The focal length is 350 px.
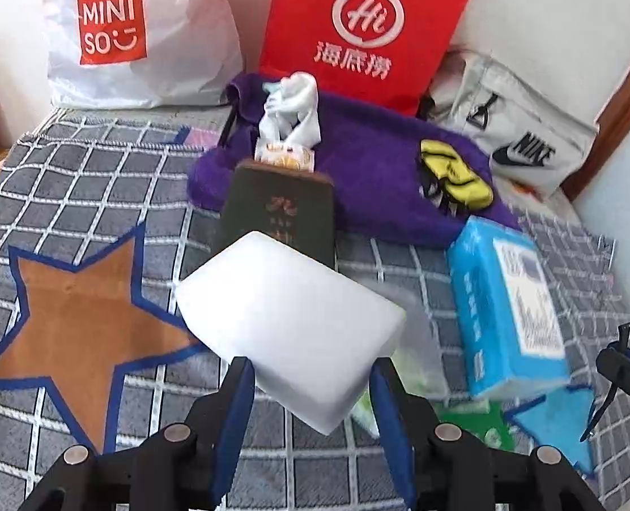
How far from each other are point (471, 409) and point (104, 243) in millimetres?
330

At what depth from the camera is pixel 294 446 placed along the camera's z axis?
196 mm

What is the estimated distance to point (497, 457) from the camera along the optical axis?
0.216ft

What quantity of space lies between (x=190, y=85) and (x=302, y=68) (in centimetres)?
14.2

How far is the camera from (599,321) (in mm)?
367

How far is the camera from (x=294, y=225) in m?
0.23

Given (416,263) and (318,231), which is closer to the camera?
(318,231)

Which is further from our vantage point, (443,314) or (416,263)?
(416,263)

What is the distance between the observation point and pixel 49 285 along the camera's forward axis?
208mm

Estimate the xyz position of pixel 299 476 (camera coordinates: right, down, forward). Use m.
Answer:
(-0.009, 0.137, 0.185)

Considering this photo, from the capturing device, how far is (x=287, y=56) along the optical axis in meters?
0.39

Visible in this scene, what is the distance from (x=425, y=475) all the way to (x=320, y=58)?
0.44 m

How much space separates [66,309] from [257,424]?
0.16m

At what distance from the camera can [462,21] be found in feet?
1.42

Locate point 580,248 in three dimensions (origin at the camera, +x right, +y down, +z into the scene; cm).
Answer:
(45.7, -2.2, 47.1)

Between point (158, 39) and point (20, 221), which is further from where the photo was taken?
point (158, 39)

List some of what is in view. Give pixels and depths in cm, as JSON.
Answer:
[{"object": "white sponge block", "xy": [289, 321], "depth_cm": 11.9}, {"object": "checked blanket", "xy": [34, 451], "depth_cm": 13.9}, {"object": "white MINISO bag", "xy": [136, 20], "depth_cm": 24.9}]

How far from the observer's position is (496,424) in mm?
236
